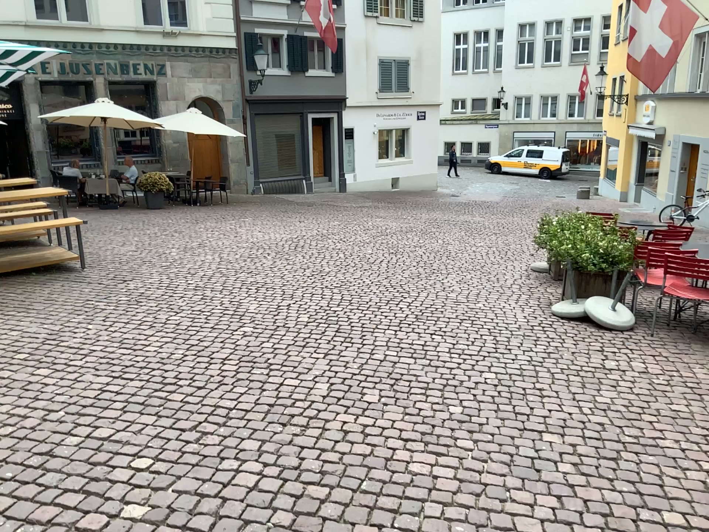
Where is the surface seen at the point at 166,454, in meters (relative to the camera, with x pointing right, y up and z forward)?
(-0.91, -0.94, 2.95)

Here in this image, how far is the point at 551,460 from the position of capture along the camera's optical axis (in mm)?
3047

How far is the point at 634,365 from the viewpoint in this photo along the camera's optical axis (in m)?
4.59

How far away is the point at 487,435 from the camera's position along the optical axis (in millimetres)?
3316

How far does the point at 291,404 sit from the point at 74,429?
47.9 inches

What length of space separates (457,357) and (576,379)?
897 millimetres

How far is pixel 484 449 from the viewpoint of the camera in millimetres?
3145

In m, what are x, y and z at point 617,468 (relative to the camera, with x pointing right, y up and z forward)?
(1.37, -1.03, 2.99)

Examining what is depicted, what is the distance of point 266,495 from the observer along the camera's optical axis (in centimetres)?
262

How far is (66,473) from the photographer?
9.00 feet

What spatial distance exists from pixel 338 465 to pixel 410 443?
18.5 inches

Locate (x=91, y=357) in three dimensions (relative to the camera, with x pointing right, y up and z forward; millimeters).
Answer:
(-1921, -681, 4402)

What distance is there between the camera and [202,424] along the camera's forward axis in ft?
10.9

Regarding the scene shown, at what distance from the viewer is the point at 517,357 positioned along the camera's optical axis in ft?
15.5

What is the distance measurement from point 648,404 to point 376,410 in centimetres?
180

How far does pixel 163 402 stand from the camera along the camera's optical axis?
3.61 m
